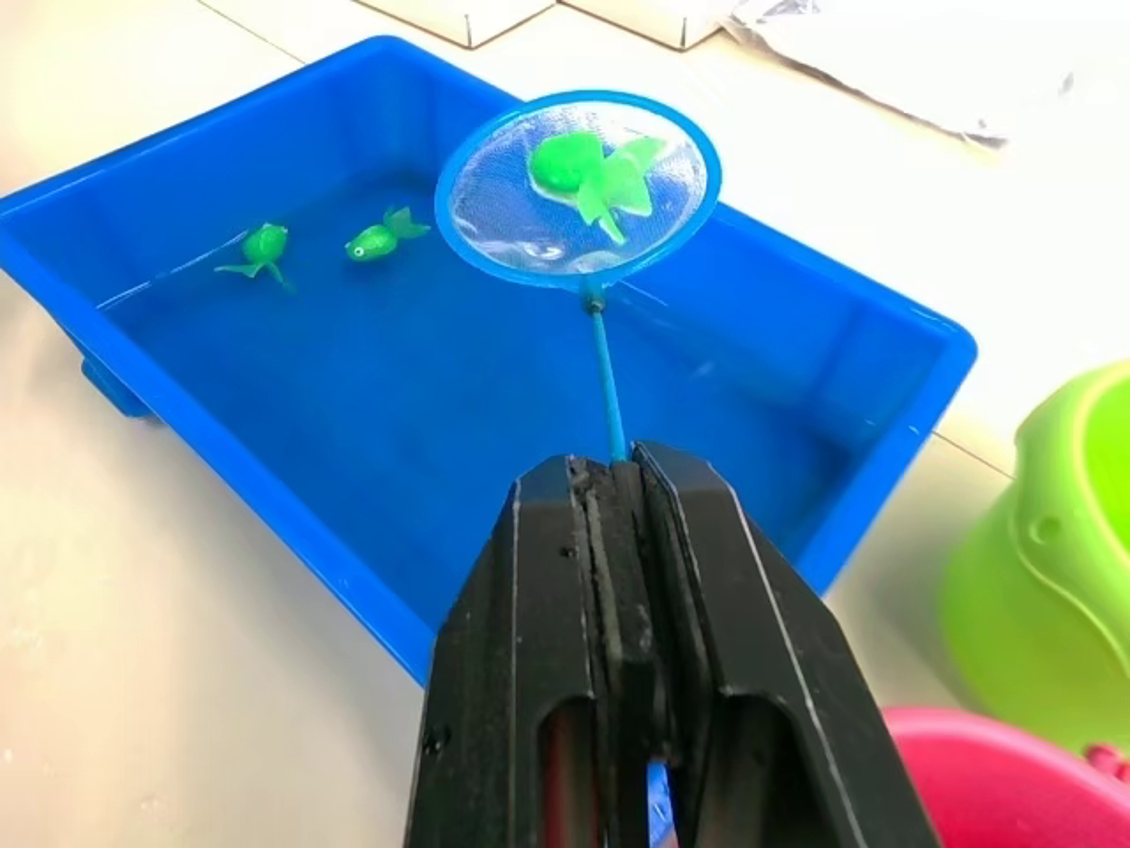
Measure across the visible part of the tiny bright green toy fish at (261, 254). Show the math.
True size ≈ 2.4 cm
Edge pixels: (256, 274), (270, 225)
Size in the image = sqrt((270 - 256)^2 + (274 - 225)^2) = 51 px
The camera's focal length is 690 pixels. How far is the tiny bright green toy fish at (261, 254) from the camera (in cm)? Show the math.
Distance = focal length * true size / size in the image = 690 * 2.4 / 51 = 32.5 cm
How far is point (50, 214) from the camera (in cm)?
25.8
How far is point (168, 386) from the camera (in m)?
0.205
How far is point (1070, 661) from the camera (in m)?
0.169
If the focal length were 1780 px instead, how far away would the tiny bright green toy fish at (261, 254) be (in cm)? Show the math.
Distance = focal length * true size / size in the image = 1780 * 2.4 / 51 = 83.8 cm
